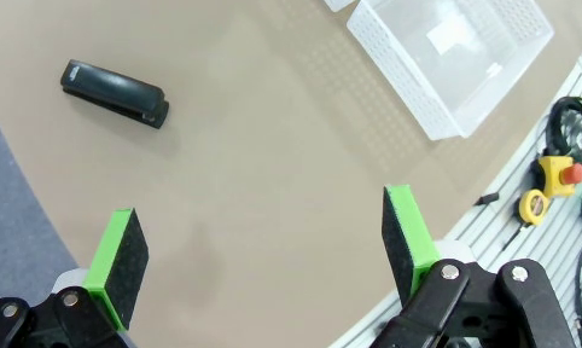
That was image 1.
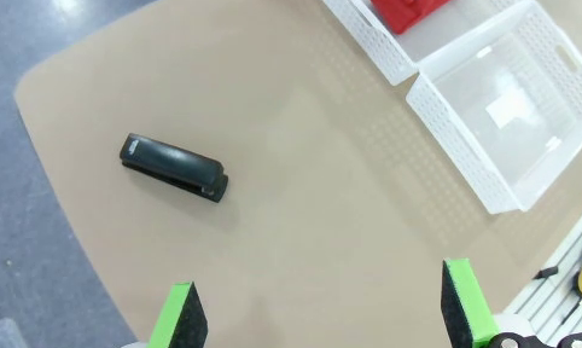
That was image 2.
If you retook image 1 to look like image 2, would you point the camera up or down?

up

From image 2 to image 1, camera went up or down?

down

